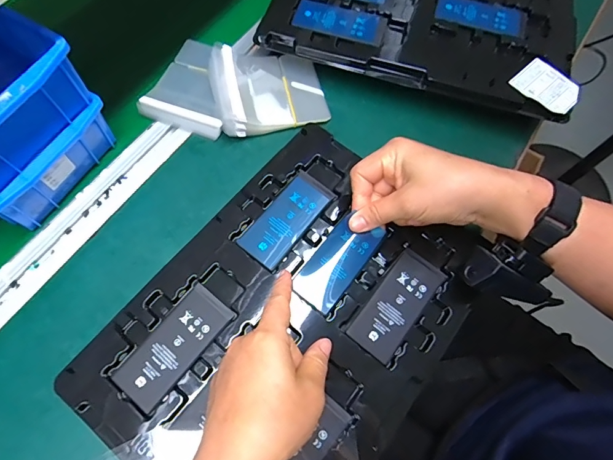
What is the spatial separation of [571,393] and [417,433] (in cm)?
17.4

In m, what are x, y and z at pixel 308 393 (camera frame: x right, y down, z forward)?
(0.001, 0.104, 0.247)

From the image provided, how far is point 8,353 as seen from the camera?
0.30 m

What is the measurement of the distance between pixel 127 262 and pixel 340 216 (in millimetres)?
199

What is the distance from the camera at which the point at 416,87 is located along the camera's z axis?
1.336 ft

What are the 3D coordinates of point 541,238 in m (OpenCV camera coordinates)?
(0.181, 0.007, 0.309)

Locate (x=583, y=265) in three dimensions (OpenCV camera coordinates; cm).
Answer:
(21.5, 2.8, 31.4)

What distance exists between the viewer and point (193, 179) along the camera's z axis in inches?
14.70

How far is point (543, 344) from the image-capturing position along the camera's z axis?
47.6 centimetres

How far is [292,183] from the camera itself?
14.81 inches

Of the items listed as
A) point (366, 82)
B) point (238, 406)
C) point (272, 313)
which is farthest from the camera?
point (366, 82)

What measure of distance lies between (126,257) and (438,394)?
0.38 m

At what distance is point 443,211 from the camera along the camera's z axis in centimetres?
30.7

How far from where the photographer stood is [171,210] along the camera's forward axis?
35.9cm

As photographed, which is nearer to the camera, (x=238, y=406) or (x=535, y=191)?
(x=238, y=406)

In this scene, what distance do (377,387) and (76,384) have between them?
239mm

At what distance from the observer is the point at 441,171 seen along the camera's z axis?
30.2 centimetres

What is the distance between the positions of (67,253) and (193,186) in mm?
132

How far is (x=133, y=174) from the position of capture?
0.38 m

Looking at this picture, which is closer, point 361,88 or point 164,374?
point 164,374

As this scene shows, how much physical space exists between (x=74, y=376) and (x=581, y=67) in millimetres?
1090

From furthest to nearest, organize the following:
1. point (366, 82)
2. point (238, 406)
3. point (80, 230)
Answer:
point (366, 82), point (80, 230), point (238, 406)

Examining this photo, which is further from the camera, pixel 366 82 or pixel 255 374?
pixel 366 82
